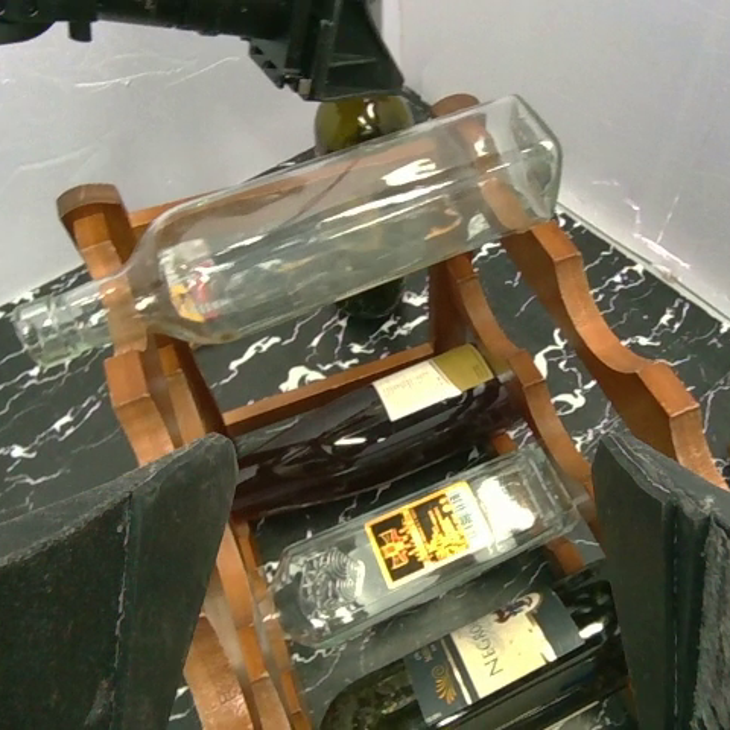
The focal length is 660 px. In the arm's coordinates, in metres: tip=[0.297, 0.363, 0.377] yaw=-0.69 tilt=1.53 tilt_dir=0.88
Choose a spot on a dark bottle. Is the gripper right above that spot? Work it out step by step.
Dark bottle: pixel (526, 665)
Spot straight below the gripper: (426, 702)
Error right in the image: about 0.058 m
Error up in the image: about 0.018 m
Image right, in the arm's axes = (cos(yaw), sin(yaw)) = (cos(-0.69), sin(-0.69)) = (0.771, -0.637)
Image up, in the arm's axes = (-sin(yaw), cos(yaw)) = (0.637, 0.771)
Move = error right * image right + error up * image up = 0.058 * (0.771, -0.637) + 0.018 * (0.637, 0.771) = (0.056, -0.023) m
Goal = tip + move = (0.297, 0.363) + (0.056, -0.023) = (0.353, 0.340) m
Length of the move = sqrt(0.056^2 + (-0.023)^2) = 0.061 m
Lined up (within 0.02 m)? 0.061 >= 0.02, so no
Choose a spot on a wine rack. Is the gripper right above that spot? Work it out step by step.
Wine rack: pixel (241, 677)
Spot straight below the gripper: (426, 702)
Error right in the image: about -0.066 m
Error up in the image: about -0.019 m (measured parallel to the ground, though from here the point appears above the landing spot)
Image right, in the arm's axes = (cos(yaw), sin(yaw)) = (cos(-0.69), sin(-0.69)) = (0.771, -0.637)
Image up, in the arm's axes = (-sin(yaw), cos(yaw)) = (0.637, 0.771)
Move = error right * image right + error up * image up = -0.066 * (0.771, -0.637) + (-0.019) * (0.637, 0.771) = (-0.063, 0.027) m
Goal = tip + move = (0.297, 0.363) + (-0.063, 0.027) = (0.234, 0.390) m
Length of the move = sqrt((-0.063)^2 + 0.027^2) = 0.069 m
Lined up (within 0.02 m)? 0.069 >= 0.02, so no
